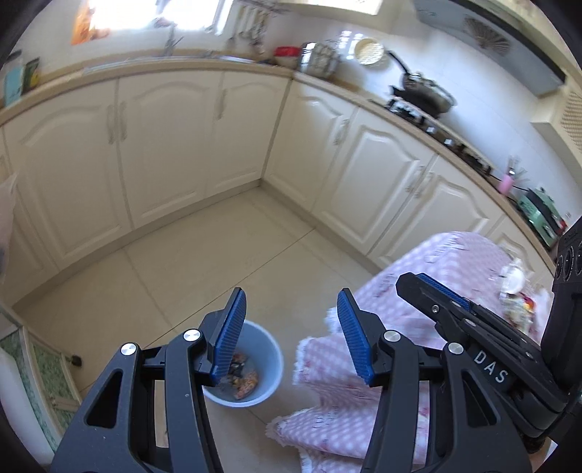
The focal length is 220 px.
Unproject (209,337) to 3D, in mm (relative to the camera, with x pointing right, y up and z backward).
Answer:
(-32, -40, -79)

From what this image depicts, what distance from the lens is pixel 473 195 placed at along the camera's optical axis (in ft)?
2.270

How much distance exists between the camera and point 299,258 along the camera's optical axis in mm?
1149

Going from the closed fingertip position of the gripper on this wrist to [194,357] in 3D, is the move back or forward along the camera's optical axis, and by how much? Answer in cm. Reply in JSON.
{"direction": "back", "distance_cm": 6.3}

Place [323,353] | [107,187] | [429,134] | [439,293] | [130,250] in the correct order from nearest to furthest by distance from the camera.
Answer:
1. [439,293]
2. [323,353]
3. [107,187]
4. [429,134]
5. [130,250]

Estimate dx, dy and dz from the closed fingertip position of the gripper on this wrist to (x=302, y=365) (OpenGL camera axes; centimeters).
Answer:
(2.5, -25.1, -31.0)

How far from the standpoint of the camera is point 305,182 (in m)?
1.233

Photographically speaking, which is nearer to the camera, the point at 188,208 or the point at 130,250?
the point at 130,250

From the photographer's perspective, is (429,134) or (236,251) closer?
(429,134)

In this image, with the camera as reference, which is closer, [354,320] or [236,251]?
[354,320]

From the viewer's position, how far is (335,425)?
0.312m

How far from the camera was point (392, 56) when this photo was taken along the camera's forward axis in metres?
0.678

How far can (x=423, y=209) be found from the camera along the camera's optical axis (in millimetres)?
875

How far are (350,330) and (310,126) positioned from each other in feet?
3.736

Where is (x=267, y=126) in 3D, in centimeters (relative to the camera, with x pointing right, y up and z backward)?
(-12.8, 59.9, -111.2)

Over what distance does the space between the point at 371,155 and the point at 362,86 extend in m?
0.746

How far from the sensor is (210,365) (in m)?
0.065

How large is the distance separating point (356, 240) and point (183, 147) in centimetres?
96.9

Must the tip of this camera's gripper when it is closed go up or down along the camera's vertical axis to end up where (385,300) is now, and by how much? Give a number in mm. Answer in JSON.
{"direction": "down", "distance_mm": 82}

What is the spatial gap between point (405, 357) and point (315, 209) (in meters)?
1.235

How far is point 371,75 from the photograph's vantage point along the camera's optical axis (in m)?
1.158

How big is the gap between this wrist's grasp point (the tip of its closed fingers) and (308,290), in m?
0.925

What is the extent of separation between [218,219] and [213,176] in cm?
23.3

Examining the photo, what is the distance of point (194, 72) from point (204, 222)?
74.1 cm

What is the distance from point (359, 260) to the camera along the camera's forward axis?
123.2cm

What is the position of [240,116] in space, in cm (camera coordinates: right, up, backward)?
(-23.6, 56.4, -92.5)

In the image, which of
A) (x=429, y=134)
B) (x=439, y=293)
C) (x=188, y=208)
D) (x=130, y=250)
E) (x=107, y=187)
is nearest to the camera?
(x=439, y=293)
